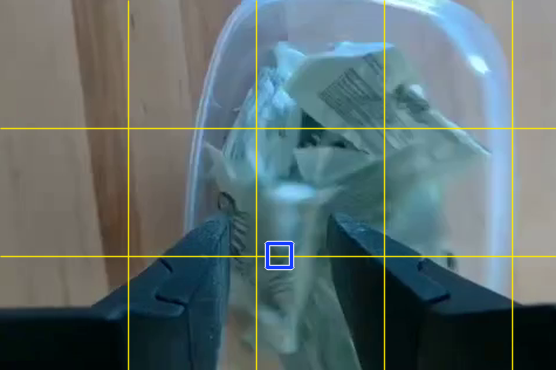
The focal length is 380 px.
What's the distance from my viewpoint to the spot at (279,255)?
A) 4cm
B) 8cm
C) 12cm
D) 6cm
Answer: C)
